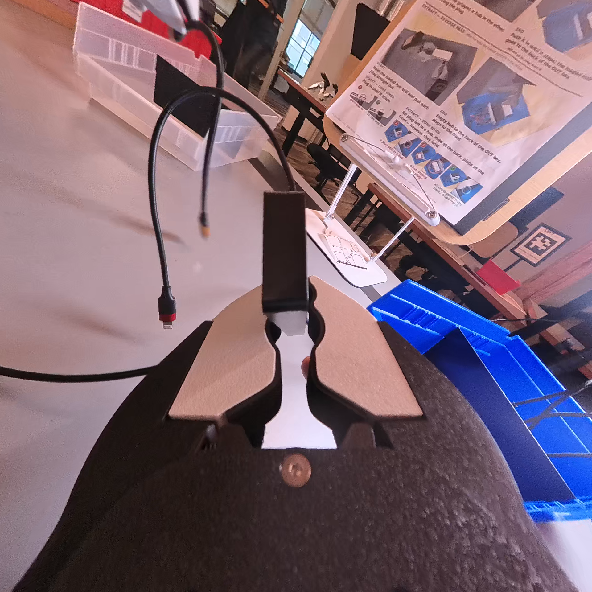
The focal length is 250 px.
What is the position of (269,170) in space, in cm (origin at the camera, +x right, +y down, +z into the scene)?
(-6.3, -30.4, 60.3)

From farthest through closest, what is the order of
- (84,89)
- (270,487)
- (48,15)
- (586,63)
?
(48,15)
(84,89)
(586,63)
(270,487)

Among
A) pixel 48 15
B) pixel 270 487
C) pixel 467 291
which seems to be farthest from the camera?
pixel 467 291

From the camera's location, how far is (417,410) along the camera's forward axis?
0.064m

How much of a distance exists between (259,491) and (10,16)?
76.6cm

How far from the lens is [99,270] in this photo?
0.680 feet

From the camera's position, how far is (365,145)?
1.327ft

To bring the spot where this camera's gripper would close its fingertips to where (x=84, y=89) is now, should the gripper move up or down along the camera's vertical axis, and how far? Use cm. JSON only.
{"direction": "up", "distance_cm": 30.7}

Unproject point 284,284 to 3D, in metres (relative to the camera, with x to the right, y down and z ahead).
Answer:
(-0.003, -0.003, 0.060)

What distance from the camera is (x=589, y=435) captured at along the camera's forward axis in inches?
12.37

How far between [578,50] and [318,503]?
556 mm

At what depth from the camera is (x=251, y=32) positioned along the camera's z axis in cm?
268.5

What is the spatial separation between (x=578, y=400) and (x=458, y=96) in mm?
1829

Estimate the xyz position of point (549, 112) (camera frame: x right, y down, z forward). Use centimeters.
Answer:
(33.0, -23.9, 32.3)

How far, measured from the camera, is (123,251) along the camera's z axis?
0.757 ft

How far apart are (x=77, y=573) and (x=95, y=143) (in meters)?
0.423

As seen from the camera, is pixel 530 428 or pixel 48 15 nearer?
pixel 530 428

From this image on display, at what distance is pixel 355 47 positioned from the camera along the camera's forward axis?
1701 millimetres

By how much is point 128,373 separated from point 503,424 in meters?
0.377

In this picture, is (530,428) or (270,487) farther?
(530,428)

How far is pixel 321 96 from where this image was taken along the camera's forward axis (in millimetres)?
2149

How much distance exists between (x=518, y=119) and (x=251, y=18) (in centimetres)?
353.4

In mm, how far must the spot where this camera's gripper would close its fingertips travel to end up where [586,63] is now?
483

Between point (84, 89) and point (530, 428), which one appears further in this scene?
point (84, 89)

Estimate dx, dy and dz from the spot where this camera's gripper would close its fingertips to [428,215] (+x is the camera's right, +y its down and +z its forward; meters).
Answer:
(0.199, -0.113, 0.227)

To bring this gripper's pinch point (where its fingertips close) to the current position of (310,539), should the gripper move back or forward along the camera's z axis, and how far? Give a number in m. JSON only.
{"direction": "back", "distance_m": 0.103}

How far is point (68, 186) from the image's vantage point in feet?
0.806
